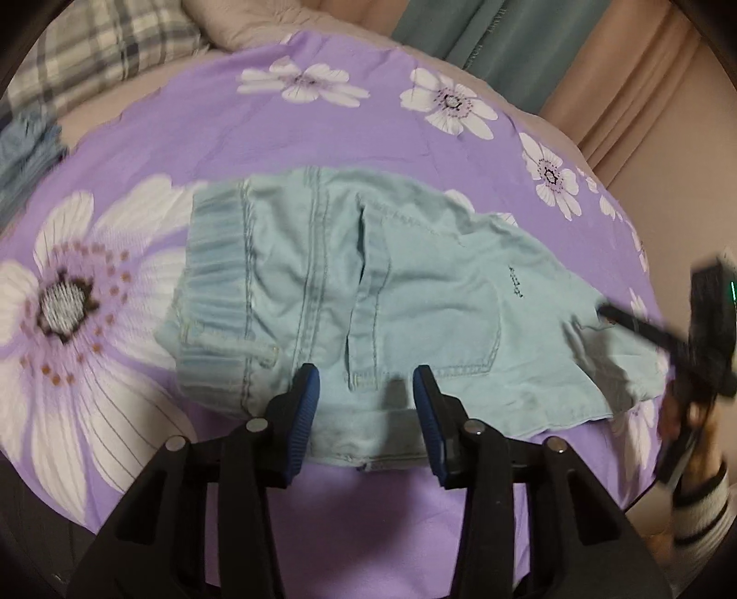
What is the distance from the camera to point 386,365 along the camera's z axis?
0.456 feet

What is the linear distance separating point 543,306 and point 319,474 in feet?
0.746

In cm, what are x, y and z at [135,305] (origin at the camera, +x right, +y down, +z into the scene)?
(-12.3, 0.2, 11.1)

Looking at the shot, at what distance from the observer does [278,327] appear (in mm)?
122

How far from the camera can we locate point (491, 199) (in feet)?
1.098

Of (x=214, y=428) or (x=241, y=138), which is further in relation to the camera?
(x=241, y=138)

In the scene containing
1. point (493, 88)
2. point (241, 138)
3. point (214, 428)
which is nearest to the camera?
point (214, 428)

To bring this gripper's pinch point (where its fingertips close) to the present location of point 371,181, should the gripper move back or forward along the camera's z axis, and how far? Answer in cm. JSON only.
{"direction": "forward", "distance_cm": 3.5}

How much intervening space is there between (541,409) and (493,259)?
13.0 centimetres

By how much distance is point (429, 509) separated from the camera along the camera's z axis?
11.0 centimetres

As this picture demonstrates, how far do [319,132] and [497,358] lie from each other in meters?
0.293

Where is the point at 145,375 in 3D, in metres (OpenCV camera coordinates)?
(-0.104, 0.034, 0.098)

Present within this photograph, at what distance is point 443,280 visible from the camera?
0.551 feet

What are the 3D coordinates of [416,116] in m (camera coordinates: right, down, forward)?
(0.087, -0.348, 0.443)

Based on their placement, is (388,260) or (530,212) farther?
(530,212)

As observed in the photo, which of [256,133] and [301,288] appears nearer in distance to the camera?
[301,288]

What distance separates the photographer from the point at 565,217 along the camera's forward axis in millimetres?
472

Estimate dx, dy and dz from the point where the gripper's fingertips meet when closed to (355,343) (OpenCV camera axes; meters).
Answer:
(-0.007, -0.014, 0.007)

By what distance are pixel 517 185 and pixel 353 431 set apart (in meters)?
0.491

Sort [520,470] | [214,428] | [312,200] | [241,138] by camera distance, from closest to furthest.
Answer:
[520,470], [214,428], [312,200], [241,138]

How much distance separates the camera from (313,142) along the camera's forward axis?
0.852 feet

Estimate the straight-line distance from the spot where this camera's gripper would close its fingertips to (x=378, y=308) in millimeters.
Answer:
35

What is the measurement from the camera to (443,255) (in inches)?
6.83

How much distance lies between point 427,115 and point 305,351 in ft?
1.764

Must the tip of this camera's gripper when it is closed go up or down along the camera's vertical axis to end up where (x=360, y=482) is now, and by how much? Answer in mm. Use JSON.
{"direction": "down", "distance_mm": 47}

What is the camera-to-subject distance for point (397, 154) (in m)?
0.309

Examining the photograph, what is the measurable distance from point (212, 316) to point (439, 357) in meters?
0.117
